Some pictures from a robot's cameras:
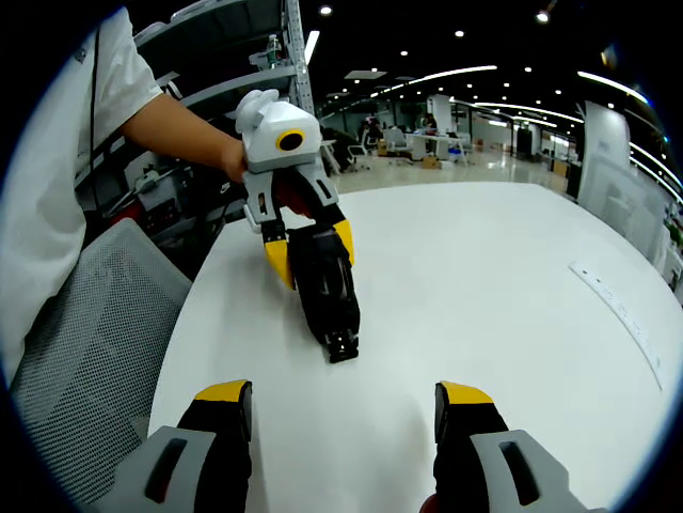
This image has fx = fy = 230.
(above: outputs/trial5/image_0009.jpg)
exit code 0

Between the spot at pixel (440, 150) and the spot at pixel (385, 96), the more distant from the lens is the spot at pixel (385, 96).
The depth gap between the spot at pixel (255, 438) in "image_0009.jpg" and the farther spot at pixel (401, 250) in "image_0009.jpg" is 17.0 cm.
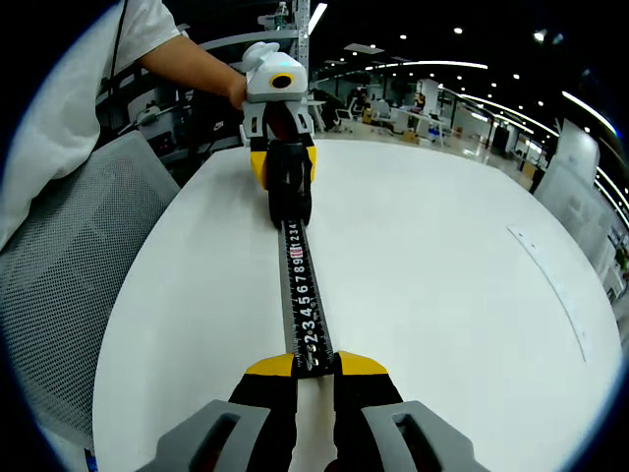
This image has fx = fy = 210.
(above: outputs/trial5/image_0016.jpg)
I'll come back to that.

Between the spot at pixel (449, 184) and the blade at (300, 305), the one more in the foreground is the blade at (300, 305).
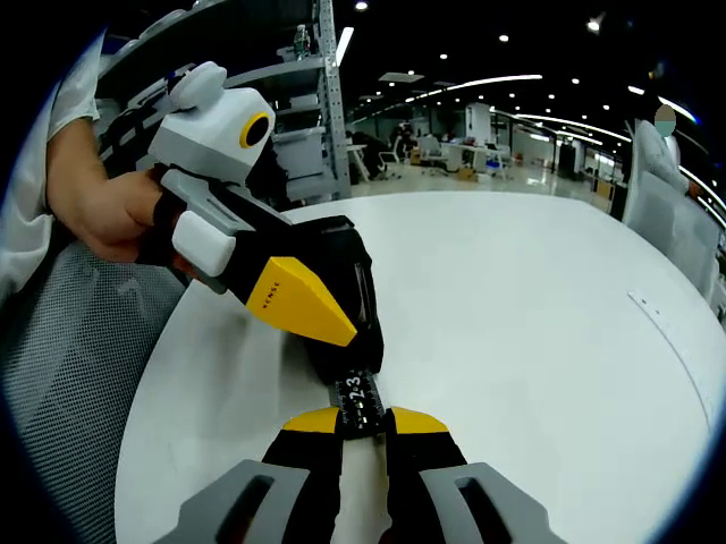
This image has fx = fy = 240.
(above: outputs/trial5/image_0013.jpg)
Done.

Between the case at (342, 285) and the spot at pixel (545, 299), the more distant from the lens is the spot at pixel (545, 299).
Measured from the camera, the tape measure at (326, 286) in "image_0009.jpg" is 17.0 cm away.
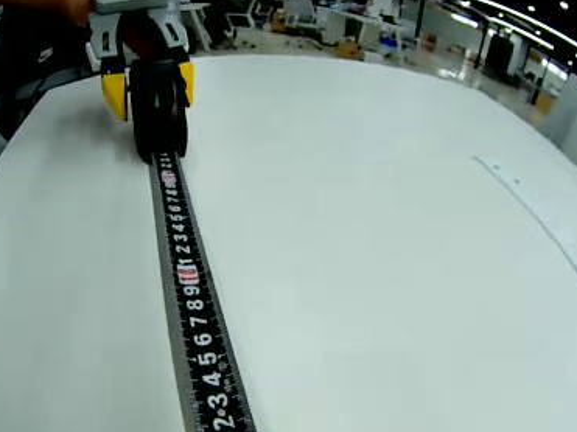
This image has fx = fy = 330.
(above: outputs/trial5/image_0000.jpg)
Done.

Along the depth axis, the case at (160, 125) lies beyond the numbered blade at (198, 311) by 10.1 cm.
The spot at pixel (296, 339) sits 15.3 cm from the camera.
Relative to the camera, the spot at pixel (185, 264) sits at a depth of 16.9 cm.
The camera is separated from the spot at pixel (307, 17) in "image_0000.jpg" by 442.9 cm.
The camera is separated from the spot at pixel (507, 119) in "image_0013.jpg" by 392.7 cm.
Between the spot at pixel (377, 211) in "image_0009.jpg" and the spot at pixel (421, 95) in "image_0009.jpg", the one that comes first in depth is the spot at pixel (377, 211) in "image_0009.jpg".
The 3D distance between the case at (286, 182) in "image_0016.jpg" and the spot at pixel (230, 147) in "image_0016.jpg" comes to 99.7 cm.
